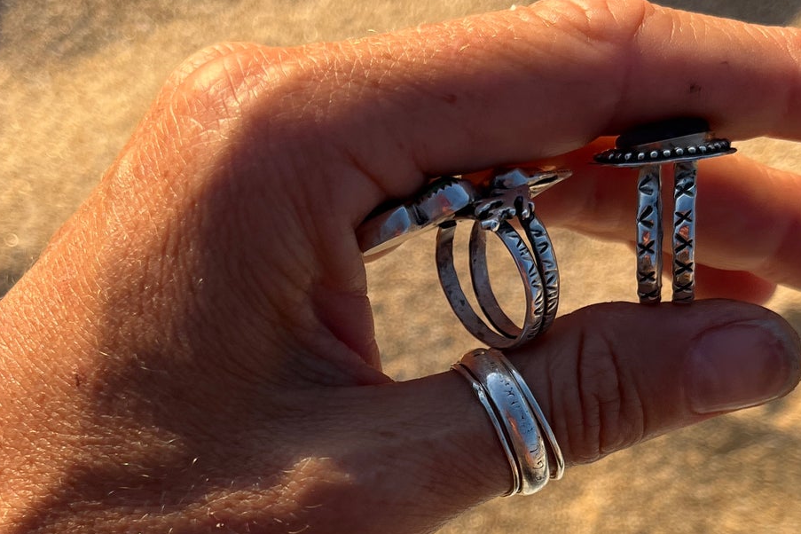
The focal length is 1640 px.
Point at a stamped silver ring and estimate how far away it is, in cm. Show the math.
Position in the image: (488, 220)
Edge pixels: (416, 192), (556, 309)
Apparent size = √((556 − 416)² + (309 − 192)²) = 182 px
Actual size ≈ 2.4 cm
Distance from the camera = focal length × actual size ÷ apparent size = 1640 × 2.4 ÷ 182 = 21.6 cm
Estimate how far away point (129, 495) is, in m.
0.216
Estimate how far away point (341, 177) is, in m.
0.214
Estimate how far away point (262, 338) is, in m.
0.217
